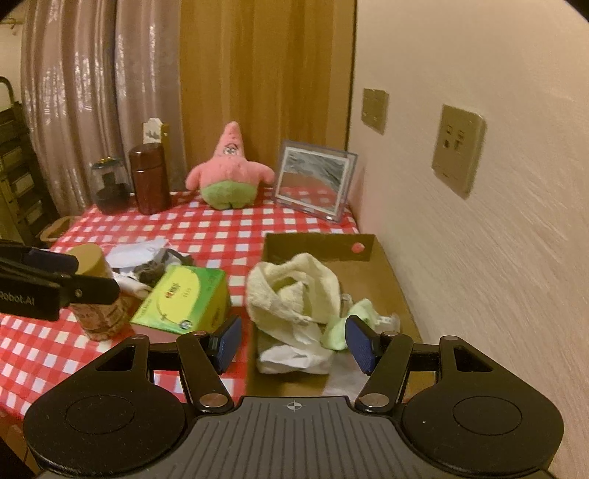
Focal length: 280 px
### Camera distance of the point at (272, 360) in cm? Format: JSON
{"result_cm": 30.9}

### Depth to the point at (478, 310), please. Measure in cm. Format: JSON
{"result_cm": 22.1}

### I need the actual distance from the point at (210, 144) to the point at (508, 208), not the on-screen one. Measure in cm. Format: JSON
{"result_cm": 78.9}

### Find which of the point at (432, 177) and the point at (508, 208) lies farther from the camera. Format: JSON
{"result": "point at (432, 177)"}

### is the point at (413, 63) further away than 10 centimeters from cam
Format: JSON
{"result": true}

